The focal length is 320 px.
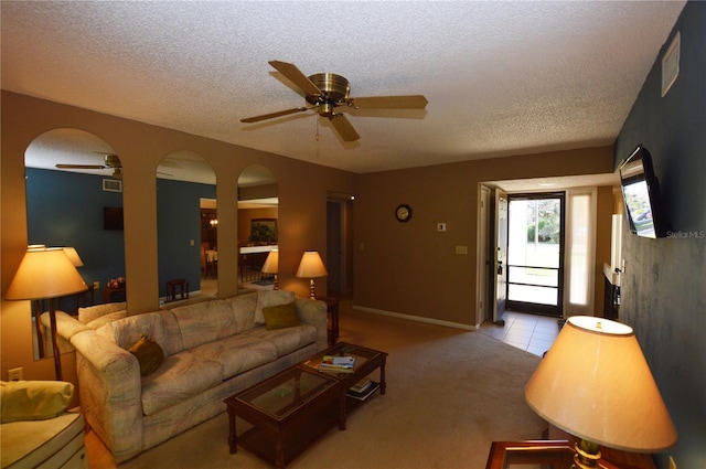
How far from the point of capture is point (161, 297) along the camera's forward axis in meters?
3.16

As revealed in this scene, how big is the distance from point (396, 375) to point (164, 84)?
10.6 ft

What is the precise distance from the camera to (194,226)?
345 cm

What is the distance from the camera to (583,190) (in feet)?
16.7

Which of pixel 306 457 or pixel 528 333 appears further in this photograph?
pixel 528 333

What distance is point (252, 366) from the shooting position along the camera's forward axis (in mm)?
2809

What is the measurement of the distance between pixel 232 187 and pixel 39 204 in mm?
1648

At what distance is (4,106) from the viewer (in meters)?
2.26

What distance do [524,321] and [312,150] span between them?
4305mm

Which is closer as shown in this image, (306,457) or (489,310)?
(306,457)

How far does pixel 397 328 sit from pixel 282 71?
419 centimetres

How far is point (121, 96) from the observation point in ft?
7.86

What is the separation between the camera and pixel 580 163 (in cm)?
396

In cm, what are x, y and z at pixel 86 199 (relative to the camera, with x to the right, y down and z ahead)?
(-227, -30, 274)

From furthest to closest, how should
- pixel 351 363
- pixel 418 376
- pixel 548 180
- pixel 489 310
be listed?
pixel 489 310, pixel 548 180, pixel 418 376, pixel 351 363

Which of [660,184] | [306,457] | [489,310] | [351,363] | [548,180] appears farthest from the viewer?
[489,310]

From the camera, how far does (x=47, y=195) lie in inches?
99.6

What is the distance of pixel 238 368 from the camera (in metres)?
2.71

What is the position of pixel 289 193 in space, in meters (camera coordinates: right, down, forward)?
(-0.88, -0.57, 4.48)

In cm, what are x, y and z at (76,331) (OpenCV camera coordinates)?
(-213, 75, 248)

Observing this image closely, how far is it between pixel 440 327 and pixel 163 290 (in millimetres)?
3776

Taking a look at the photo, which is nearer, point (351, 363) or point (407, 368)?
point (351, 363)

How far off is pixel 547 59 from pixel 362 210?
416 cm
